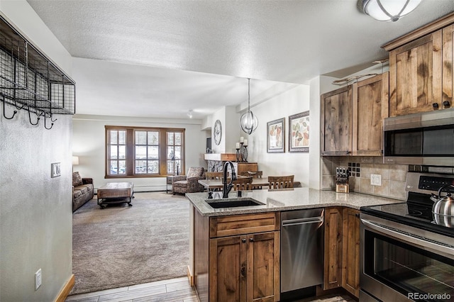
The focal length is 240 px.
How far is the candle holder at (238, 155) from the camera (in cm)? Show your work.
Edges: (237, 148), (239, 162)
Actual size ≈ 32.1 cm
Apparent size = √((239 − 237)² + (162 − 148)²) = 14 px
Distance from the camera = focal length × actual size ÷ apparent size = 240 × 32.1 ÷ 14 = 550.3 cm
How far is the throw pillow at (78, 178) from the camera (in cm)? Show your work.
Edges: (77, 171), (77, 186)
Actual size ≈ 40.4 cm
Apparent size = 186 − 171 = 15 px
Distance from the camera = focal length × actual size ÷ apparent size = 240 × 40.4 ÷ 15 = 646.4 cm
